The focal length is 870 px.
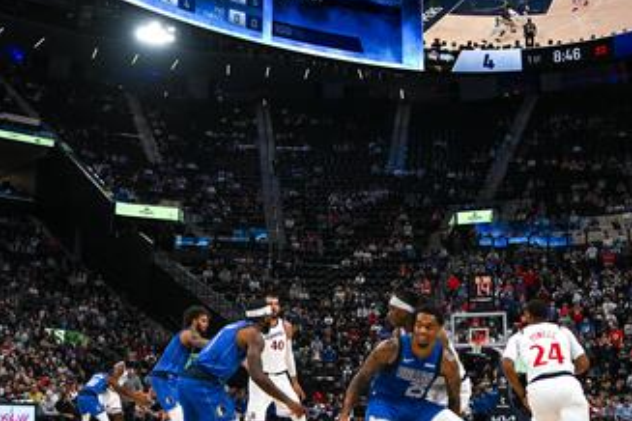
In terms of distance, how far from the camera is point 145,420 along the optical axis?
2404 cm

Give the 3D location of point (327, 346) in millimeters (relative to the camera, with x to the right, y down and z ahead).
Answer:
(392, 4555, 29815)

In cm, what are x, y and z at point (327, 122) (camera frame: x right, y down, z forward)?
(58, -441, 4345)

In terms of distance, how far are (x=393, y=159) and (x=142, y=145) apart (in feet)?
38.6

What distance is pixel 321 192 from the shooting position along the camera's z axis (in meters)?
39.6

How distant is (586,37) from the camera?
3538 centimetres

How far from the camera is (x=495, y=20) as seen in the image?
36.5 meters

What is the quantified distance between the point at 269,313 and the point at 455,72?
2775cm

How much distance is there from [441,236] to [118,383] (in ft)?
77.1

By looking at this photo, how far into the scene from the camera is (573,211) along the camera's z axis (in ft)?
115

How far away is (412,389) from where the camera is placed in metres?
6.59

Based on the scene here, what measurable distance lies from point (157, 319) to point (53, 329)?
4.85m

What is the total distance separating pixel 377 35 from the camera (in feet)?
116

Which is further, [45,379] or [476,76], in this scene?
[476,76]

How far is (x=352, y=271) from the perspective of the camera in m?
34.7

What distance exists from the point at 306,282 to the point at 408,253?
4361mm

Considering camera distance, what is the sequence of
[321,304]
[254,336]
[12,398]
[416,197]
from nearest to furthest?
[254,336], [12,398], [321,304], [416,197]

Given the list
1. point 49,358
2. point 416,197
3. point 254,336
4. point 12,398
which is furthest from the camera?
point 416,197

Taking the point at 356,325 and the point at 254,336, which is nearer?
the point at 254,336

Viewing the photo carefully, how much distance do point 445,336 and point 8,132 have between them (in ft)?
104

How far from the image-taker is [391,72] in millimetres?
37303

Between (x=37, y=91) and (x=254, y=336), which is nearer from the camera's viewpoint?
(x=254, y=336)

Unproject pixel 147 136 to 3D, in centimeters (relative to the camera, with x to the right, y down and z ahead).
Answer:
(-788, -351, 4085)
